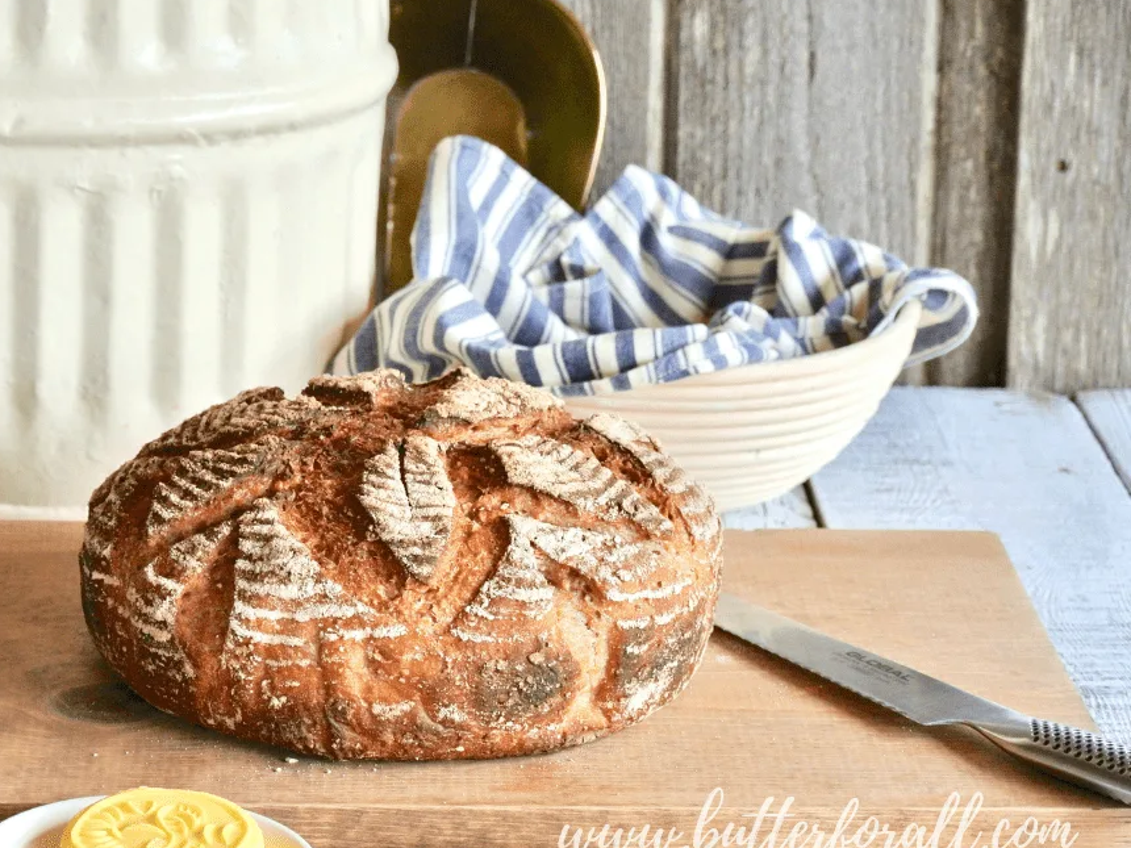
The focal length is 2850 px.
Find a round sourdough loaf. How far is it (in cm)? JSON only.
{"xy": [400, 571], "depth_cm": 98.3}
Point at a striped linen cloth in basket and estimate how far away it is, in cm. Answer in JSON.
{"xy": [629, 284], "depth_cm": 135.3}
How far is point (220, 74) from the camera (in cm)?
120.1
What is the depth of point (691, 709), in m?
1.04
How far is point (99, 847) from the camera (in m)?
0.91
